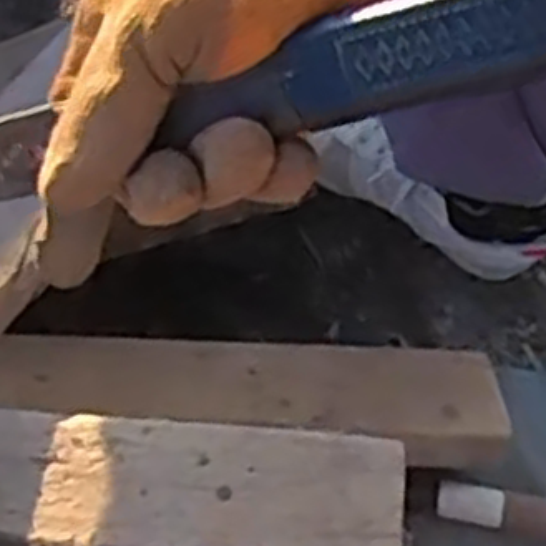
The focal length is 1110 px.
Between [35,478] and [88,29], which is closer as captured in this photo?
[88,29]

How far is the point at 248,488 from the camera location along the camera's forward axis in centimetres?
55.0

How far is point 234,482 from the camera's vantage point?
0.552 meters

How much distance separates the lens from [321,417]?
0.788 m

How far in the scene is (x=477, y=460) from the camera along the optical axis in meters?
0.812

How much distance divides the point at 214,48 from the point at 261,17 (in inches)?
0.68

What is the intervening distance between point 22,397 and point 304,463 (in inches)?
10.75

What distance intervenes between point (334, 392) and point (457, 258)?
5.97 inches

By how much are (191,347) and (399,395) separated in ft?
0.507

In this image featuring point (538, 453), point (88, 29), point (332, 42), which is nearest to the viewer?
point (332, 42)

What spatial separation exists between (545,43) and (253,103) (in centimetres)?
9.1

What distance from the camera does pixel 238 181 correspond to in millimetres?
364

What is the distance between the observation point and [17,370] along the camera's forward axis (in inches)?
29.98

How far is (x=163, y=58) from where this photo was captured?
337 mm

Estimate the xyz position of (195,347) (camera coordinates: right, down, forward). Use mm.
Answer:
(-57, 54, 824)

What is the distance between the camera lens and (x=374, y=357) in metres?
0.832

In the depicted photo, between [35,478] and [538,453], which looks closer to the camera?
[35,478]

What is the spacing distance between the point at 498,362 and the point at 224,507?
0.377m

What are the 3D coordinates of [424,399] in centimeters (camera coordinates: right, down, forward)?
(10.6, 8.8, 79.5)

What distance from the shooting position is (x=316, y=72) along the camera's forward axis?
0.340 metres

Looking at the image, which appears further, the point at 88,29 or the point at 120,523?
the point at 120,523

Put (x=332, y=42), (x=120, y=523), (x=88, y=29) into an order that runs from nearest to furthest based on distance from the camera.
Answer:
(x=332, y=42), (x=88, y=29), (x=120, y=523)

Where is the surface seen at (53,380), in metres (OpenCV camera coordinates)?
(-0.150, 0.073, 0.771)
